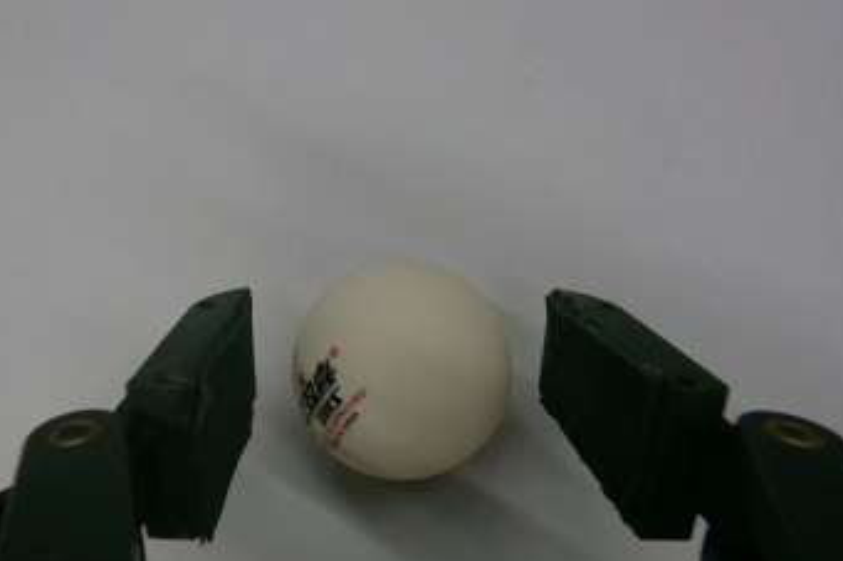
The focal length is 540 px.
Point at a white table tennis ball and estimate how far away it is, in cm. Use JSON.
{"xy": [401, 349], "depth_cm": 8.2}
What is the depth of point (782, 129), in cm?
14.2
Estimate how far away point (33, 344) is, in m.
0.12
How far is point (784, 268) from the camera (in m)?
0.13
